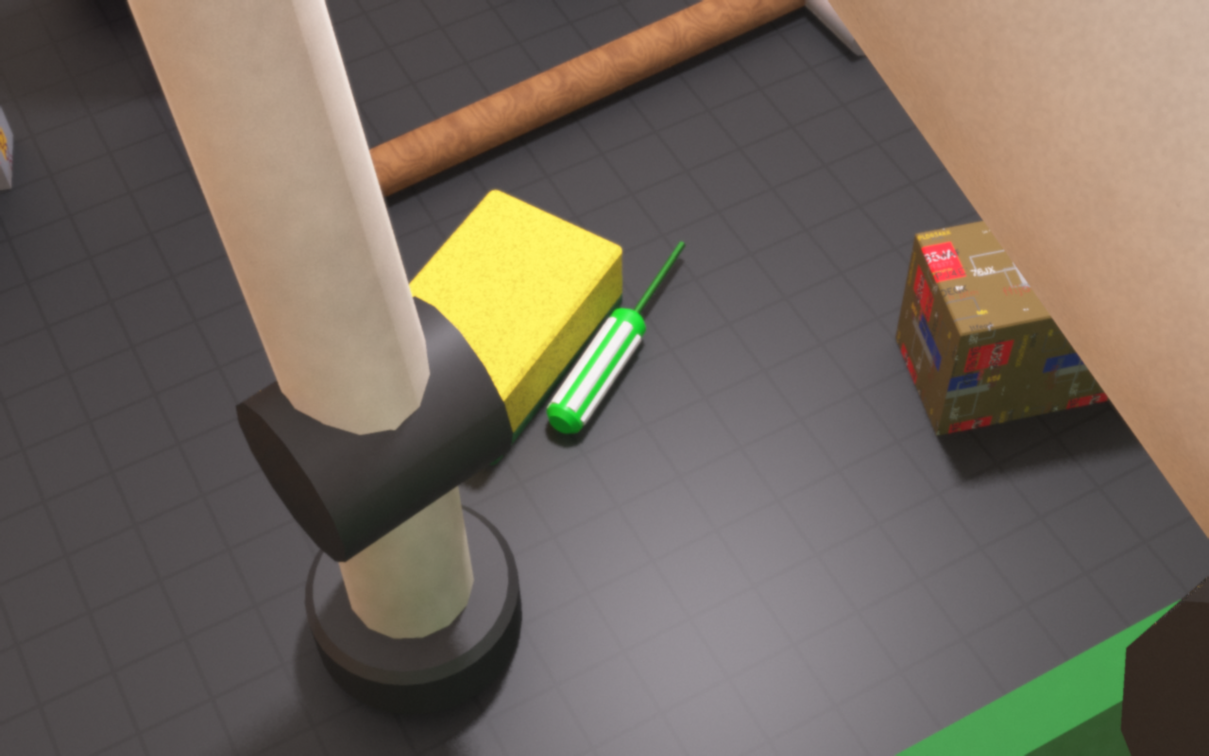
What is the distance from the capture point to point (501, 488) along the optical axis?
76.7 centimetres

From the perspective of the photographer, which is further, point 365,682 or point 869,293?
point 869,293

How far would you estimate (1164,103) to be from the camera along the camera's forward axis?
0.162 metres

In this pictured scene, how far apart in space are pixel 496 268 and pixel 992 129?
0.624 m

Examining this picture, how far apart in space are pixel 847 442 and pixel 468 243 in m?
0.199

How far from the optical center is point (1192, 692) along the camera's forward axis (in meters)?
0.174

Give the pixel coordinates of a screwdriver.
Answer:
(603, 361)

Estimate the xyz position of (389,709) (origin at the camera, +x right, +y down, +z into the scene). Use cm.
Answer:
(-8.8, 13.5, 69.7)

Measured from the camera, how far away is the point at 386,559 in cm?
63.4

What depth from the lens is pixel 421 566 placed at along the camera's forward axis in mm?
644

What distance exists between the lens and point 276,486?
2.032 ft

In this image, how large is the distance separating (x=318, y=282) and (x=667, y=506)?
27.6cm

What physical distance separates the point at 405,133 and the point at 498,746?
0.350 meters

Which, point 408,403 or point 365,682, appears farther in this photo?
point 365,682

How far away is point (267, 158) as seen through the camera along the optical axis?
1.606 feet

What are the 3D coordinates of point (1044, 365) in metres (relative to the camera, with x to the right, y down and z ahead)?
(0.193, -0.006, 0.751)

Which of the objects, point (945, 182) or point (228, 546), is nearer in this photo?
point (228, 546)

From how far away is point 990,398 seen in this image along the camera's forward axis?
0.763 metres
